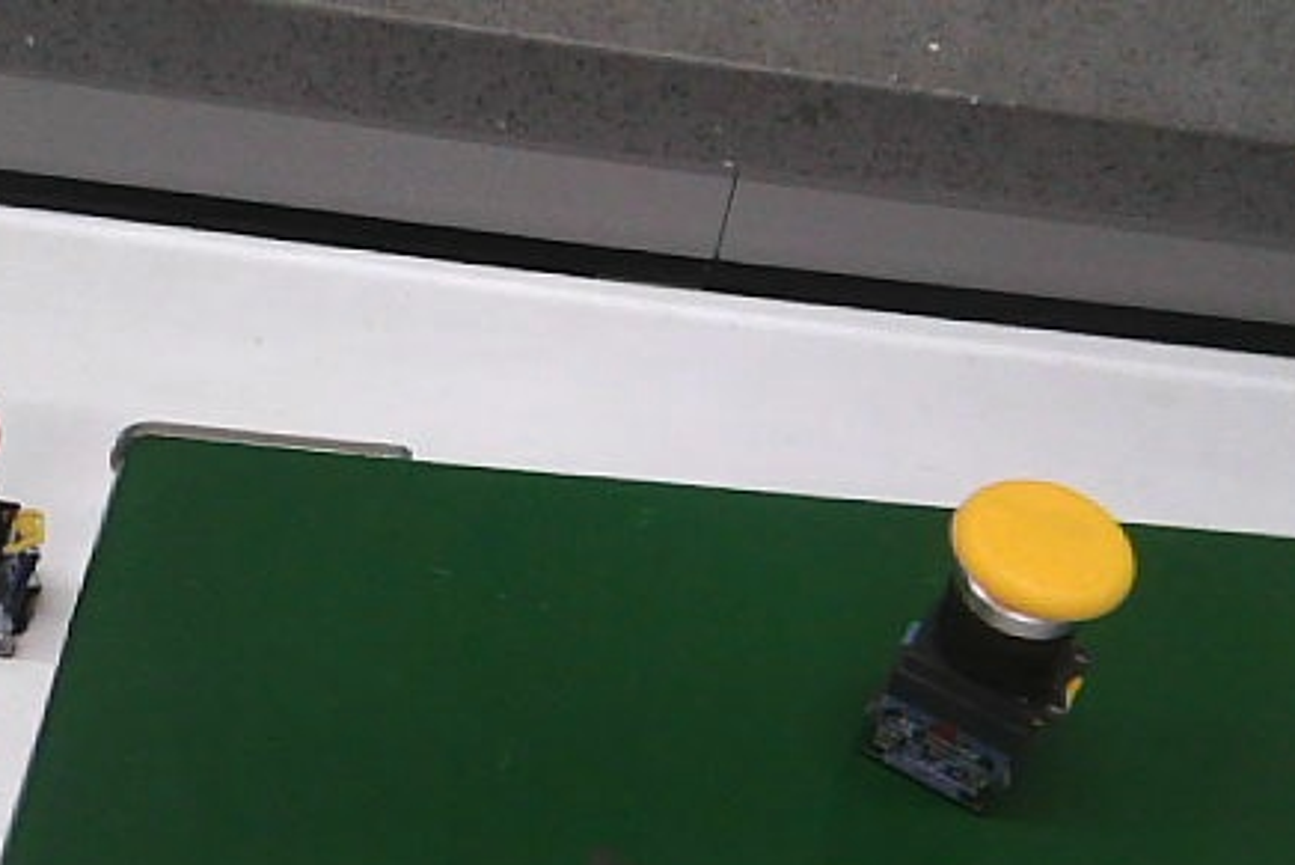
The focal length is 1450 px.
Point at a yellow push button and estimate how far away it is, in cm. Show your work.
Location: (1035, 542)
Endpoints: (954, 552), (1133, 552)
Size in the image = 1133 - 954 = 179 px
Real size ≈ 3.7 cm
Depth = focal length × real size / size in the image = 1450 × 3.7 / 179 = 30.0 cm
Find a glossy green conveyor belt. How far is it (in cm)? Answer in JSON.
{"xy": [369, 697], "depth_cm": 35.3}
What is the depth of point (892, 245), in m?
0.57
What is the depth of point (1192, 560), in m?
0.42
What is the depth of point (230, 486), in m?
0.39
